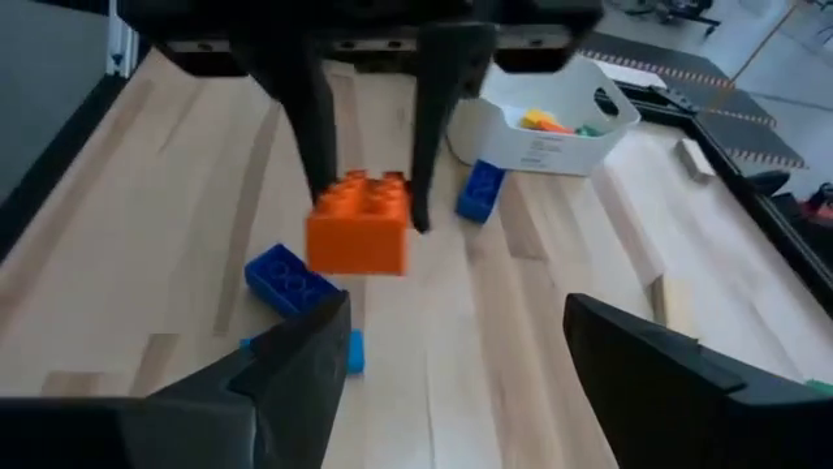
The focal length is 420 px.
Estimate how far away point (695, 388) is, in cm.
6.2
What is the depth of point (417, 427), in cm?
26.4
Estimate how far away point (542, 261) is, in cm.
38.8
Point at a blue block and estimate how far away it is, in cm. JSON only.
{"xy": [478, 196], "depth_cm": 39.2}
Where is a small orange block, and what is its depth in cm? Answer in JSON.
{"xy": [357, 220], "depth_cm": 13.2}
